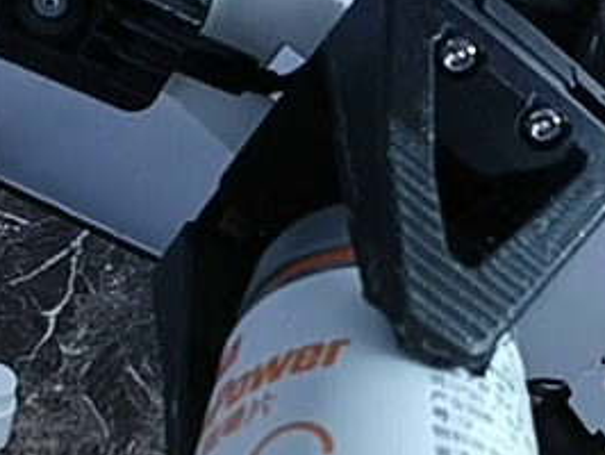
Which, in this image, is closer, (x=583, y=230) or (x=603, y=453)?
(x=583, y=230)

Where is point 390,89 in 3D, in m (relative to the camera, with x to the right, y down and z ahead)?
(0.014, -0.022, 0.123)

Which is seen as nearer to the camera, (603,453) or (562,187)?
(562,187)

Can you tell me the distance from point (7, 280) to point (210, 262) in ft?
1.66

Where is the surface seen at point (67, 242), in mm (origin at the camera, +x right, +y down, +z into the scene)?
(-219, 13, 705)

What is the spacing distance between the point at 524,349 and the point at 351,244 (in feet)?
2.43

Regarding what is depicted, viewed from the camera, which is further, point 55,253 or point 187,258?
point 55,253

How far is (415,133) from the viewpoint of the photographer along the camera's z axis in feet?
0.39

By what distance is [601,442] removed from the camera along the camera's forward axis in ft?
1.69

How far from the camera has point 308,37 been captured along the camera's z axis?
18.4 centimetres

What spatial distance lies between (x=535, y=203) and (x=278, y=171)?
0.06 meters

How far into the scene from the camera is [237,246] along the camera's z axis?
0.19m

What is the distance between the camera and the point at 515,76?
0.14 metres

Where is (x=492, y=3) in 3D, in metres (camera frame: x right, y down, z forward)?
(0.040, -0.048, 0.160)

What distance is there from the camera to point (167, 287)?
0.581ft

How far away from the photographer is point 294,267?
0.12 metres

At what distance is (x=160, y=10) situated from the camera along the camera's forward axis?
15.7 centimetres

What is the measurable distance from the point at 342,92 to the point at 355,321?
45 millimetres

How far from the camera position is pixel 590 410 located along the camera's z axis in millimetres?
521

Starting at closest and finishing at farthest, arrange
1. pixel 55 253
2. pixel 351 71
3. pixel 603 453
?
pixel 351 71 → pixel 603 453 → pixel 55 253

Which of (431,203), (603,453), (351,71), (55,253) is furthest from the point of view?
(55,253)

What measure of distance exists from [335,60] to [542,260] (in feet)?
0.17
